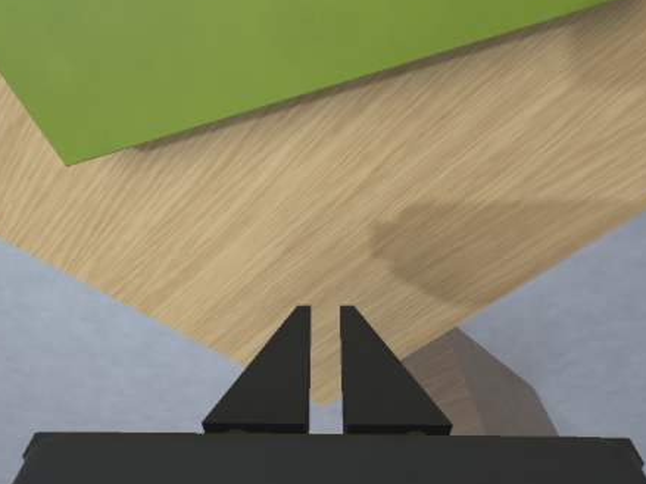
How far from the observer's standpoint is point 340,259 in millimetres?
269

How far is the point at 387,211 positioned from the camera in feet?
0.817

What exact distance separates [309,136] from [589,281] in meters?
1.348

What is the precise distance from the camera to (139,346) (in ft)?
4.410

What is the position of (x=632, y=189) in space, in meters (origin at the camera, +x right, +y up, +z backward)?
(0.179, 0.031, -0.251)

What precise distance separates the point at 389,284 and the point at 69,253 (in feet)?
0.658

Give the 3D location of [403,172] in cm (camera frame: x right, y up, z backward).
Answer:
(4.4, 3.8, -23.5)

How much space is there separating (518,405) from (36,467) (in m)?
1.503

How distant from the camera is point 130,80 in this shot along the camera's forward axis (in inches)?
6.26

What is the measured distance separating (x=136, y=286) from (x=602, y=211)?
11.49 inches

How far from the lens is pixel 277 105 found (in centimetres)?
20.7

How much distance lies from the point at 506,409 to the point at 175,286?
123.0 cm

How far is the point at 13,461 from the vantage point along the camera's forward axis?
1.717 metres

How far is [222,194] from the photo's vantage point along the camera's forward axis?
236 mm

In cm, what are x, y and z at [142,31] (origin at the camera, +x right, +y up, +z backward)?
(-6.5, 7.5, -14.9)

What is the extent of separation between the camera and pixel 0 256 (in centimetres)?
110.1

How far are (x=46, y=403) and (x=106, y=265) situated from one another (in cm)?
160.2

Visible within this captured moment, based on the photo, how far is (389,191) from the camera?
241mm
